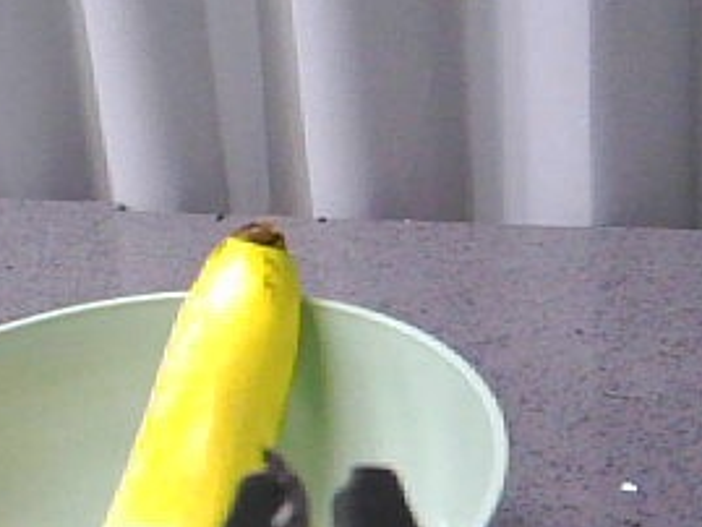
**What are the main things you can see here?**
Banana, bowl, gripper tips, speckled surface, pale folds

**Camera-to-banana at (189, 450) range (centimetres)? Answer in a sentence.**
The camera is separated from the banana at (189, 450) by 36.9 cm.

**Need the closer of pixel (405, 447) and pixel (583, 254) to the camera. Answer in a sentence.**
Between pixel (405, 447) and pixel (583, 254), the lens is nearest to pixel (405, 447).

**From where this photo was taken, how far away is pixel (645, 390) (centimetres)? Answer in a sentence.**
Relative to the camera, pixel (645, 390) sits at a depth of 53.7 cm.

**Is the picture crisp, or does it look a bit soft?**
It looks a bit soft and grainy, without much fine detail.

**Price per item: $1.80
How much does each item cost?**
Each item costs $1.80.

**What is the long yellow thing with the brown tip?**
It is a banana.

